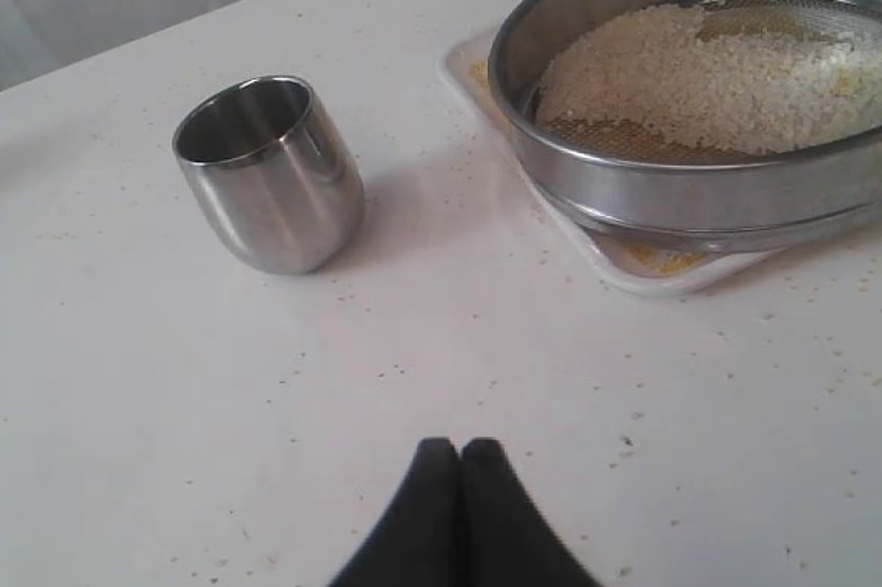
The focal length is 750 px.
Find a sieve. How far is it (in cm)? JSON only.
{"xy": [623, 181], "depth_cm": 27.8}
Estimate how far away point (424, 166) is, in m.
0.408
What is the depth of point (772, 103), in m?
0.352
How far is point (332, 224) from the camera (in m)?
0.350
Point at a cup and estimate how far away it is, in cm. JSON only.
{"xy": [269, 166], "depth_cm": 31.9}
